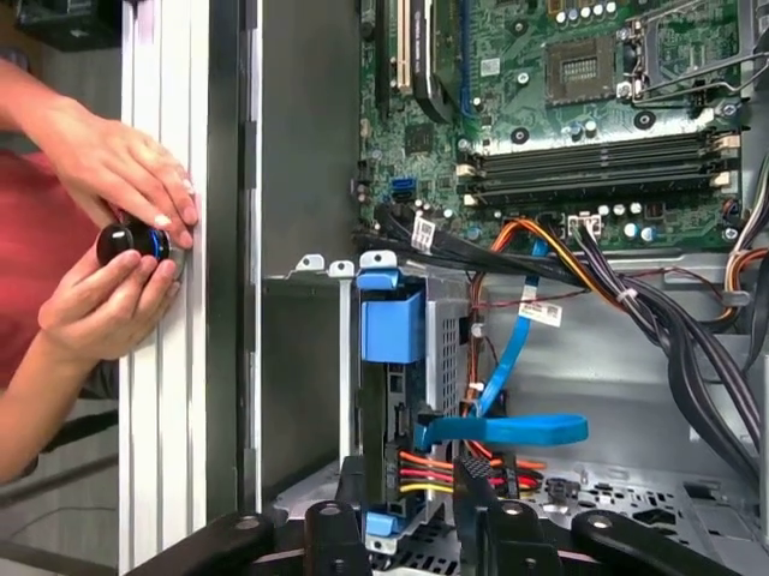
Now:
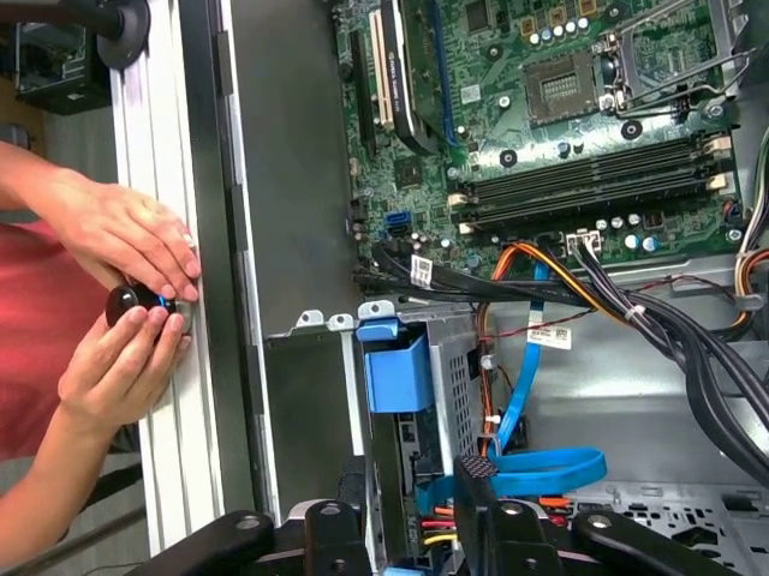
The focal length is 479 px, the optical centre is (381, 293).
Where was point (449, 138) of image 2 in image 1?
[464, 109]
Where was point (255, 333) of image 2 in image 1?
[254, 270]
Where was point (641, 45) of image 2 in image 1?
[665, 35]
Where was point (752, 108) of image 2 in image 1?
[764, 112]
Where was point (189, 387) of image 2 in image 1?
[174, 333]
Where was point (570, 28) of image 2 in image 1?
[597, 10]
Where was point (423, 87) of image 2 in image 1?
[445, 51]
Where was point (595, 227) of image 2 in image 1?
[597, 212]
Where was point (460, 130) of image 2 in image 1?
[476, 102]
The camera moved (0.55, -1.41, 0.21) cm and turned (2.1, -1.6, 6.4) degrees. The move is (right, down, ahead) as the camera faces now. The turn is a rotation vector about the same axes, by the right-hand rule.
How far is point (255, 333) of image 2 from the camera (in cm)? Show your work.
In image 1: (254, 270)
Lens distortion: small
With the camera's turn undone = (254, 270) rotated by (-2.1, 1.6, -6.4) degrees = (267, 301)
Shift in y = 301 - 333 = -32 px
Pixels from centre = 301 - 293 = 8 px
Depth = (focal length * move down - pixels from centre * move ahead) / shift = (479 * (-1.41) - 8 * 0.21) / (-32) = (-675.39 - 1.68) / (-32) = -677.07 / (-32) = 21.2 cm
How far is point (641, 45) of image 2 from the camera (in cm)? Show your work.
In image 1: (665, 35)
Lens distortion: small
With the camera's turn undone = (665, 35) rotated by (-2.1, 1.6, -6.4) degrees = (648, 23)
Shift in y = 23 - 45 = -22 px
Pixels from centre = 23 - 293 = -270 px
Depth = (focal length * move down - pixels from centre * move ahead) / shift = (479 * (-1.41) - (-270) * 0.21) / (-22) = (-675.39 - (-56.7)) / (-22) = -618.69 / (-22) = 28.1 cm
